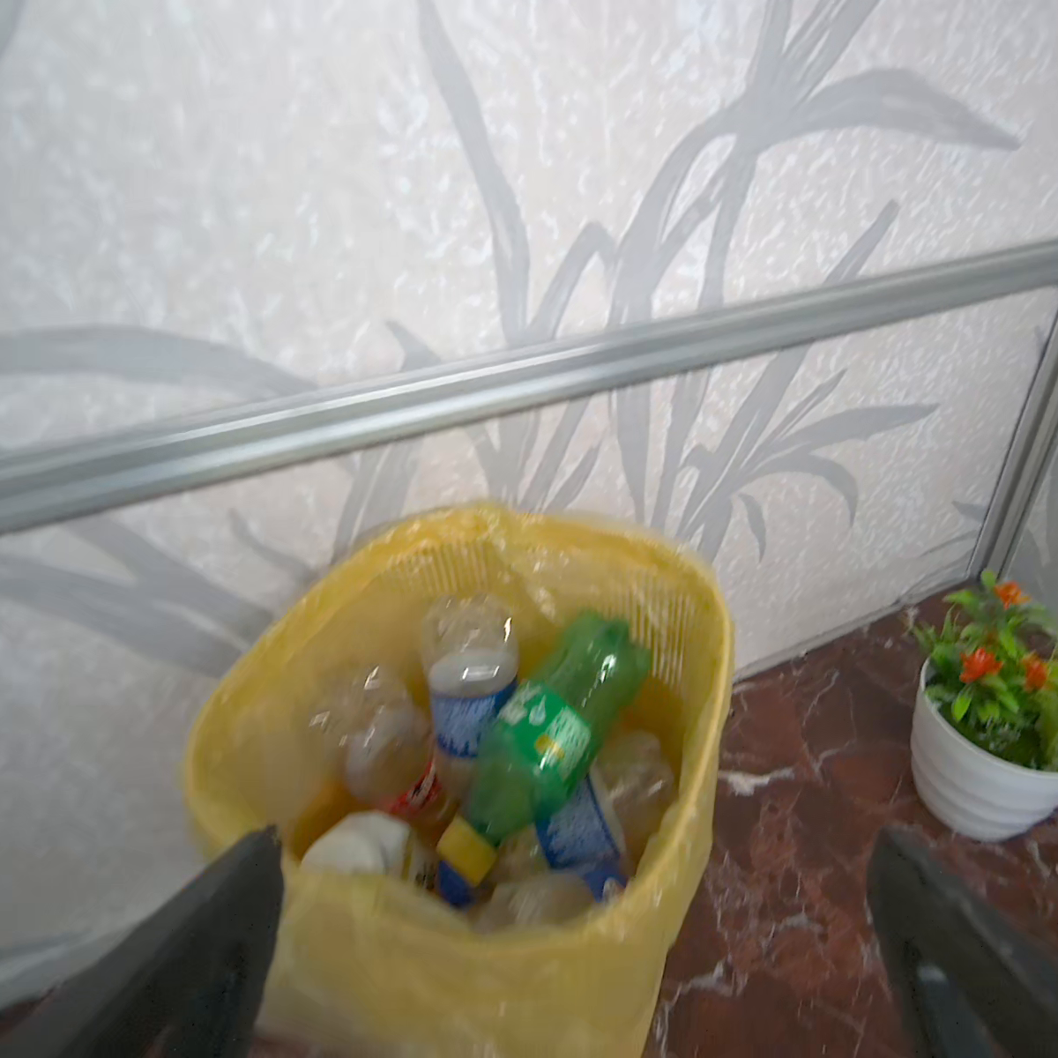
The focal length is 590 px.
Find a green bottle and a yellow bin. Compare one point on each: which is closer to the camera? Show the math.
Green bottle: at (544, 740), depth ≈ 33.8 cm
Yellow bin: at (385, 979), depth ≈ 20.3 cm
Comparison: 20.3 < 33.8
Answer: yellow bin
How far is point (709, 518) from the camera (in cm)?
58.5
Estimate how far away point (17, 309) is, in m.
0.308
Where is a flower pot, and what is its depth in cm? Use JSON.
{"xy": [985, 795], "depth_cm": 47.0}
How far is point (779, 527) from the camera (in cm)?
63.1
